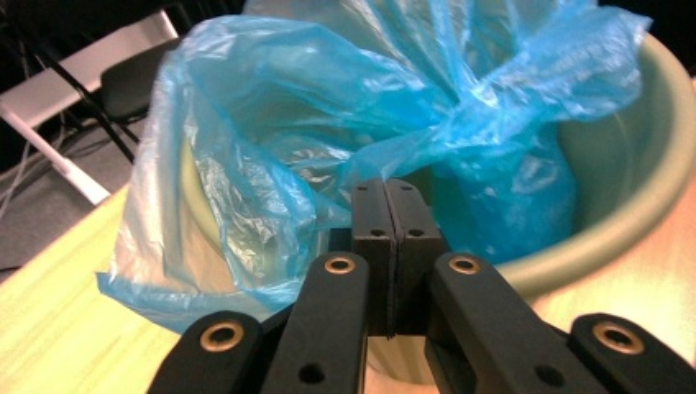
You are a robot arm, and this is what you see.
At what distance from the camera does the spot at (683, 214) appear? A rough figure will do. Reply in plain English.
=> The spot at (683, 214) is at a depth of 305 mm.
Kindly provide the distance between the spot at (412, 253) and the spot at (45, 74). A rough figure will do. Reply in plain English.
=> Measured point to point, the spot at (412, 253) and the spot at (45, 74) are 1988 mm apart.
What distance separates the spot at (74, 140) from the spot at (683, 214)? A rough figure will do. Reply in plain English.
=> The vector from the spot at (74, 140) to the spot at (683, 214) has a length of 2283 mm.
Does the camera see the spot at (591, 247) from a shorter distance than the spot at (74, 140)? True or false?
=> True
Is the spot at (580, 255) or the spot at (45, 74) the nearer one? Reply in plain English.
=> Between the spot at (580, 255) and the spot at (45, 74), the one that comes first in depth is the spot at (580, 255).
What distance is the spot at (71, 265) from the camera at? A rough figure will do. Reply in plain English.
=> From the lens, the spot at (71, 265) is about 411 mm away.
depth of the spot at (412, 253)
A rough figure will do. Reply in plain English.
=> Along the camera's viewing axis, the spot at (412, 253) is 81 mm out.
